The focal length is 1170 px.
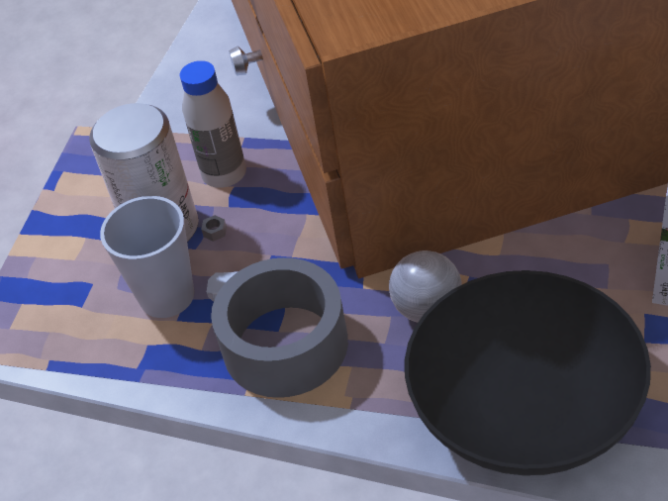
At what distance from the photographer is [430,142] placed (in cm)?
87.6

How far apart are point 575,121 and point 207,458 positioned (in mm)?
1190

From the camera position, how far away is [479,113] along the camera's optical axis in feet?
2.854

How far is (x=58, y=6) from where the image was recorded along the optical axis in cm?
284.8

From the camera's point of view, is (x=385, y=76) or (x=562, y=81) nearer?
(x=385, y=76)

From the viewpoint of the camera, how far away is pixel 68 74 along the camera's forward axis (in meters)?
2.664

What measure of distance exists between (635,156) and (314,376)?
12.64 inches

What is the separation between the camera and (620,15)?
0.842 meters

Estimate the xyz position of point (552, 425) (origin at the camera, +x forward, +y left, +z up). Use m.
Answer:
(0.844, -0.158, -0.126)

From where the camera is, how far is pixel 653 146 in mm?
953

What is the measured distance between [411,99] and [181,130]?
0.340 m

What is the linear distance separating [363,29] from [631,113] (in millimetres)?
242

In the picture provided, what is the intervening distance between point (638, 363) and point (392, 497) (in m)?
1.068

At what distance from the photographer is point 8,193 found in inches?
95.44

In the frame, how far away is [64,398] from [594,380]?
41.2 cm

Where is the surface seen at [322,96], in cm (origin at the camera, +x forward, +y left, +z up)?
(82.6, 0.8, 10.9)

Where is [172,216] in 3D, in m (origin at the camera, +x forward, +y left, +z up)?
(0.934, 0.130, 0.027)

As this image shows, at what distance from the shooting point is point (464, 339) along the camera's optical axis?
2.919 ft

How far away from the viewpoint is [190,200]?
998 millimetres
